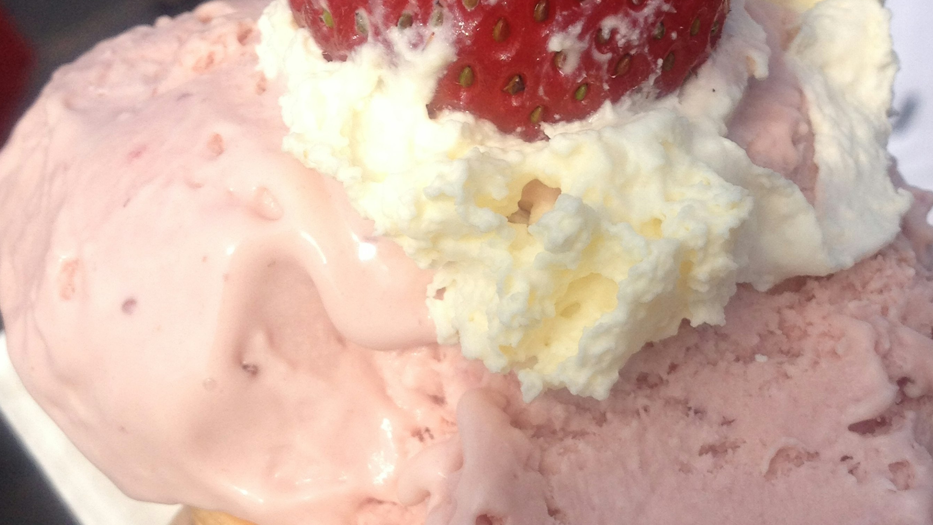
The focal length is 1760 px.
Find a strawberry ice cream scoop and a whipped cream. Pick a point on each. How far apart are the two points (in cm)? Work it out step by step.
Strawberry ice cream scoop: pixel (446, 448), depth ≈ 14.5 cm
Whipped cream: pixel (618, 174), depth ≈ 14.2 cm
Offset in the image plane ≈ 2.7 cm
Depth offset = 14.5 - 14.2 = 0.3 cm
Total distance = √(offset in the image plane² + depth offset²) = √(2.7² + 0.3²) = 2.7 cm
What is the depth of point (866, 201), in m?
0.16
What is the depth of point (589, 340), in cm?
13.9
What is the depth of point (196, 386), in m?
0.15
